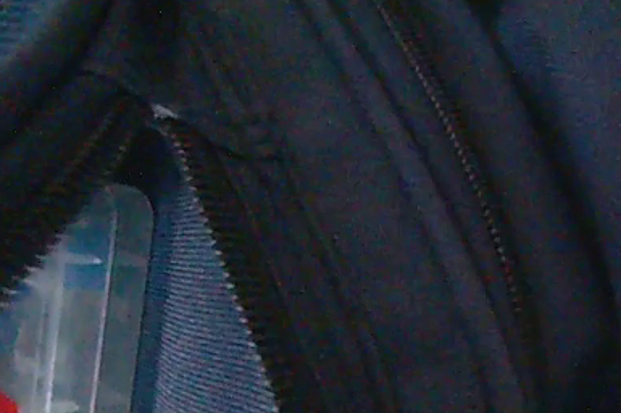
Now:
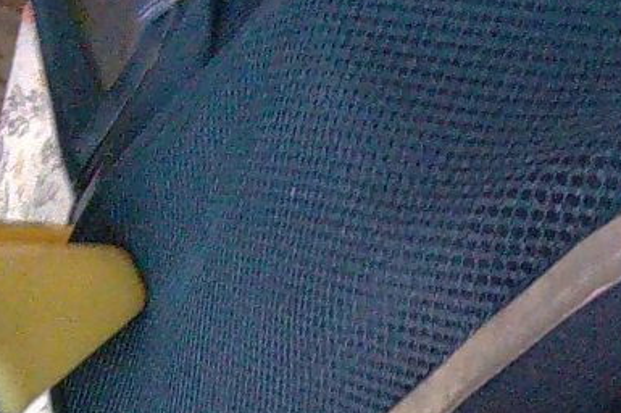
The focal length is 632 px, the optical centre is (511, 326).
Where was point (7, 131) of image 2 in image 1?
out of view
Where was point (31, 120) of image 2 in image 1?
out of view
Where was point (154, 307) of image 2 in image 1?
out of view
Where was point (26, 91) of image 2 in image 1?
out of view
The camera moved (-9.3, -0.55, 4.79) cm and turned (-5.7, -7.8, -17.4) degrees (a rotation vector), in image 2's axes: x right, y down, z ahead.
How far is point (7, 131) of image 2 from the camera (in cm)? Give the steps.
Same point in image 1: out of view, so can't triangulate
Estimated depth ≈ 44.3 cm
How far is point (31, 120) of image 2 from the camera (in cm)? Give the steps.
Same point in image 1: out of view, so can't triangulate
Estimated depth ≈ 42.3 cm
